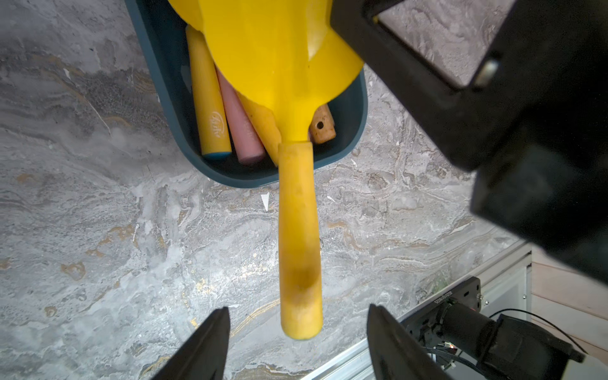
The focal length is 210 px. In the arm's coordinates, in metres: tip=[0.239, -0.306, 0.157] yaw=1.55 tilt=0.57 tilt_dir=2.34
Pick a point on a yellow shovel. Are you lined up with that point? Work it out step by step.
Yellow shovel: pixel (279, 53)
Going straight down, the gripper lands at: (294, 308)
Gap right in the picture ≈ -0.009 m
Gap up in the picture ≈ 0.102 m
Picture right, in the arm's axes = (cos(yaw), sin(yaw)) = (cos(1.55), sin(1.55)) = (0.021, 1.000)
Picture up, in the arm's axes = (-sin(yaw), cos(yaw)) = (-1.000, 0.021)
Move = gap right × picture right + gap up × picture up = -0.009 × (0.021, 1.000) + 0.102 × (-1.000, 0.021) = (-0.102, -0.007) m
Target = tip + move = (0.239, -0.306) + (-0.102, -0.007) = (0.137, -0.313) m
Distance to move = √((-0.102)² + (-0.007)²) = 0.102 m
Lined up (within 0.02 m)? 0.102 ≥ 0.02, so no
